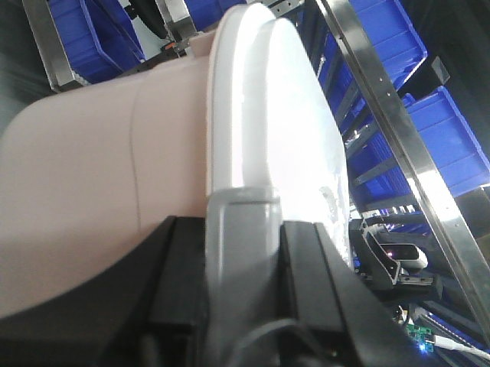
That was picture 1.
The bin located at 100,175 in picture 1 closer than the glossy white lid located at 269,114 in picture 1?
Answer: No.
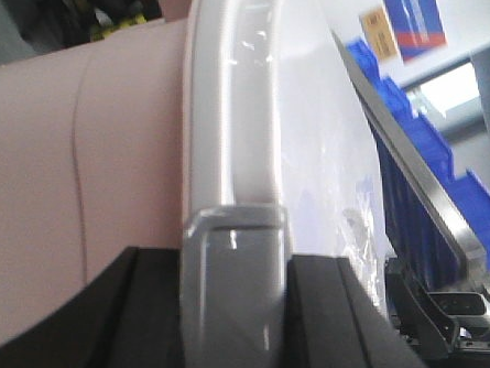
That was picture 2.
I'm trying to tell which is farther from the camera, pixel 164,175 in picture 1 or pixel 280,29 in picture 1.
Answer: Pixel 280,29 in picture 1.
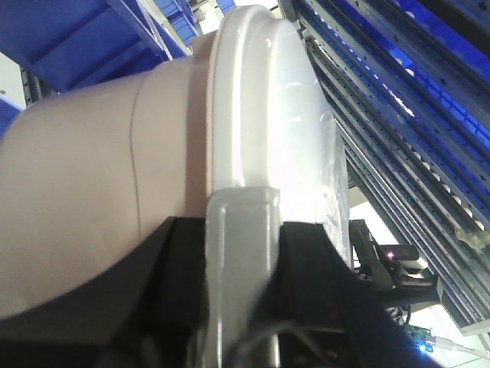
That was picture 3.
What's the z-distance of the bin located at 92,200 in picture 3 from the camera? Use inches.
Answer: 5.4 inches.
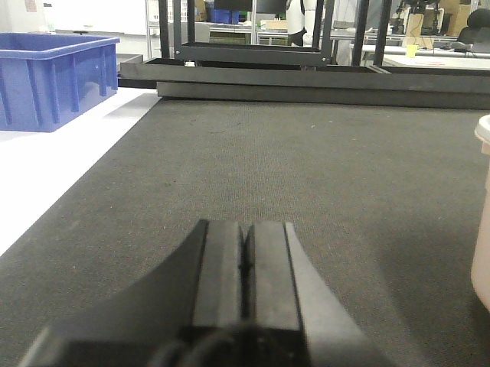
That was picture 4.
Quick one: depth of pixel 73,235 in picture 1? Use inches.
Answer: 5.4 inches.
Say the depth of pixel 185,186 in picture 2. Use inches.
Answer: 4.1 inches.
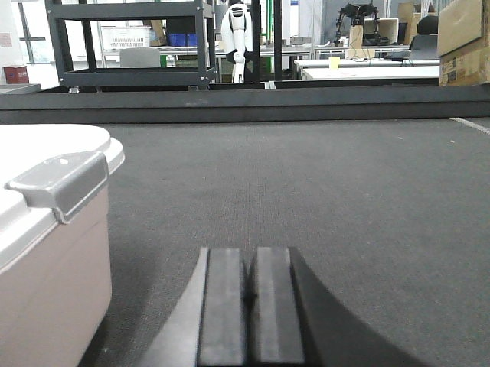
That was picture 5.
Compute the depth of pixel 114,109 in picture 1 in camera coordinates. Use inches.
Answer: 5.9 inches.
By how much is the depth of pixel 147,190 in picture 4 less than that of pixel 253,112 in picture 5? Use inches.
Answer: 20.1 inches.
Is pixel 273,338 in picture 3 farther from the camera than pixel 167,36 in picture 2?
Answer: No.
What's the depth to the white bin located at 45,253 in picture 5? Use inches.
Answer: 8.1 inches.
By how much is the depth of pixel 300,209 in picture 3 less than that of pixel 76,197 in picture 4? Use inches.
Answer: 13.0 inches.
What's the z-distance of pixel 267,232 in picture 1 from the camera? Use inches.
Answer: 3.7 inches.
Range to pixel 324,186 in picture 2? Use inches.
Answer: 7.2 inches.
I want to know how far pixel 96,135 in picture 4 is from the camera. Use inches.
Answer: 29.7 inches.
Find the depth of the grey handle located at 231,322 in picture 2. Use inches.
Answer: 3.6 inches.
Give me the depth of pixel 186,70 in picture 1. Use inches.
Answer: 5.8 inches.
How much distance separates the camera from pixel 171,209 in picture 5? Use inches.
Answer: 20.5 inches.
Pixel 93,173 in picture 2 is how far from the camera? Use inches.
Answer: 5.1 inches.
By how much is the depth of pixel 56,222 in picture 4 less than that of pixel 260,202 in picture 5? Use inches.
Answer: 4.5 inches.
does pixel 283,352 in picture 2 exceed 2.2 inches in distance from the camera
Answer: Yes.
